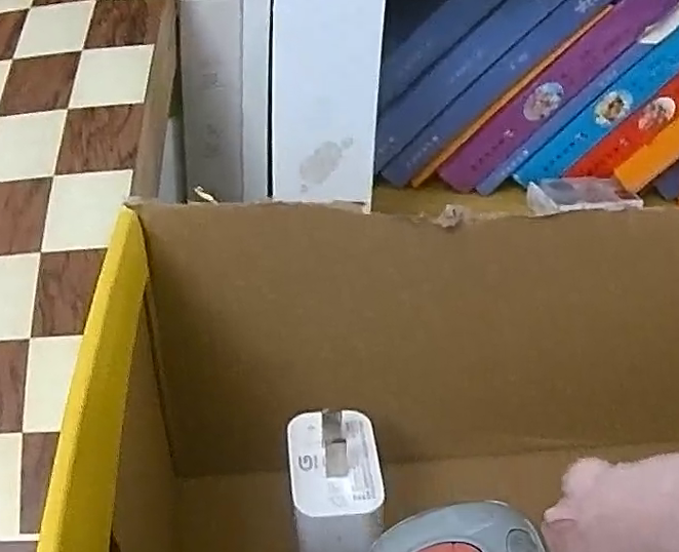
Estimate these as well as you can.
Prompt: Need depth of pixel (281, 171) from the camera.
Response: Depth: 30.0 centimetres.

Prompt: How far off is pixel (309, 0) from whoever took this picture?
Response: Estimated at 26.3 centimetres.

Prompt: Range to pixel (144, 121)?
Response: It's about 28.0 centimetres away.

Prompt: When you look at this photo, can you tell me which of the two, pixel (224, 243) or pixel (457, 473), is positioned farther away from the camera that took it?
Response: Pixel (457, 473), by depth.

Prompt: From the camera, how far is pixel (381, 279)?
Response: Estimated at 24.8 centimetres.

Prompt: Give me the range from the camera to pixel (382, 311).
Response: I'd estimate 25.5 centimetres.

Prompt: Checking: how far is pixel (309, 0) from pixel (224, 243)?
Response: My estimate is 9.5 centimetres.

